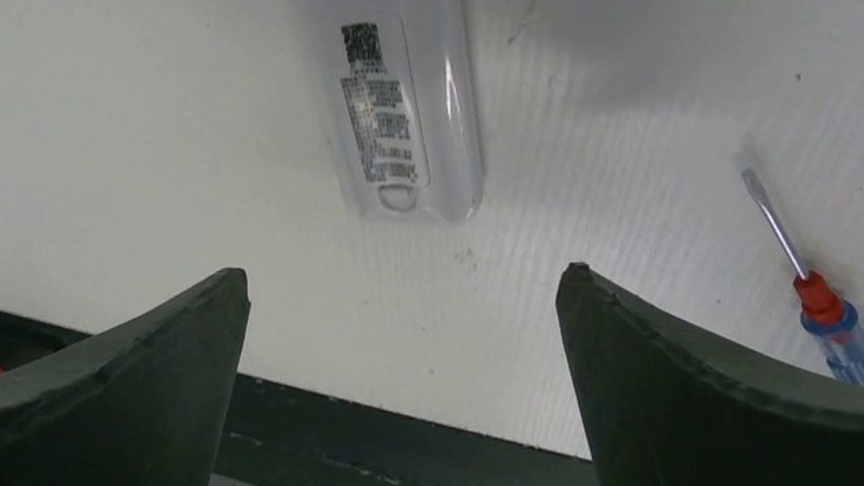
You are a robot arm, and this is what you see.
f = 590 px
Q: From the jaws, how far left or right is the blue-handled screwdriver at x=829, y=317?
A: Roughly 0.135 m to the right for the blue-handled screwdriver at x=829, y=317.
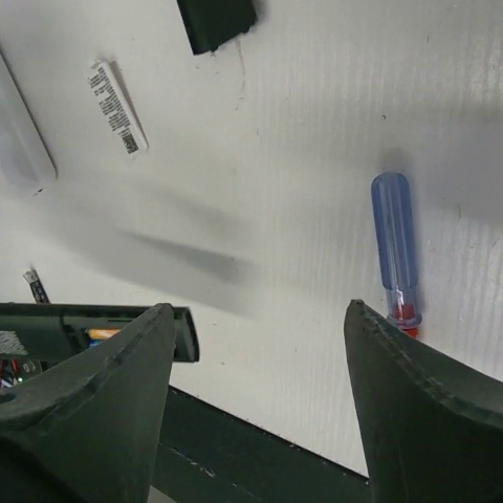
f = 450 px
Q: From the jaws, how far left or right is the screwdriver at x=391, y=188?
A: Roughly 0.055 m to the right for the screwdriver at x=391, y=188.
